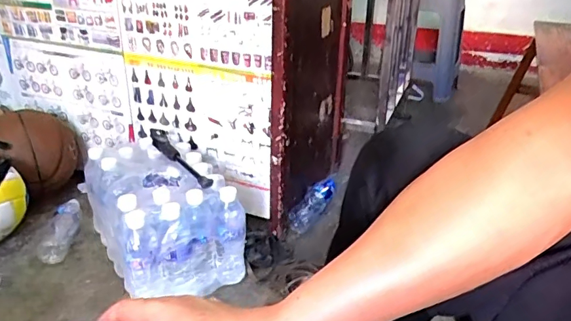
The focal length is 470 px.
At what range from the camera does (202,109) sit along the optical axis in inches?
43.22

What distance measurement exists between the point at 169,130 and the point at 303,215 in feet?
1.29

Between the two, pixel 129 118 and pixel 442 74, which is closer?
pixel 129 118

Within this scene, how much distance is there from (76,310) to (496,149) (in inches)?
33.51

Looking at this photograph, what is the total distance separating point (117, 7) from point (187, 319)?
911 mm

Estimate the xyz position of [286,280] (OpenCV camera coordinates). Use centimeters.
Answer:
(0.2, 25.2, 98.2)

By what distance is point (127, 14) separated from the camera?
1060 millimetres

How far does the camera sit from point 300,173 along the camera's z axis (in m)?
1.32

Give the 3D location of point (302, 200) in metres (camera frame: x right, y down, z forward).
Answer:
(0.044, 0.101, 1.183)

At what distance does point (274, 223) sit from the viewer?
3.535 ft

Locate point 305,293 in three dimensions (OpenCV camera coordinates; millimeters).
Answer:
(14, 95, 334)

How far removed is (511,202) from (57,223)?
3.281ft

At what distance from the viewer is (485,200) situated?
0.31m

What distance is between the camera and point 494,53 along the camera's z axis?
245.7 cm

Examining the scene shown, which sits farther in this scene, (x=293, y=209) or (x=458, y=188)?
(x=293, y=209)

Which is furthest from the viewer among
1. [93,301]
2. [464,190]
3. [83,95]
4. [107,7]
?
[83,95]

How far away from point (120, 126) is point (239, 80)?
1.321 ft

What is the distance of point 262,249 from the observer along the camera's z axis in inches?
41.16

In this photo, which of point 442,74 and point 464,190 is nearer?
point 464,190

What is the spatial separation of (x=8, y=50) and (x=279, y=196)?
0.85 metres

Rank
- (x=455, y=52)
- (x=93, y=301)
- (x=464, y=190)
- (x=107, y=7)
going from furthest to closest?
(x=455, y=52), (x=107, y=7), (x=93, y=301), (x=464, y=190)

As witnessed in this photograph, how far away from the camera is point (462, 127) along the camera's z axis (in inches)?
72.97

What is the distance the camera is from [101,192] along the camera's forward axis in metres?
1.00
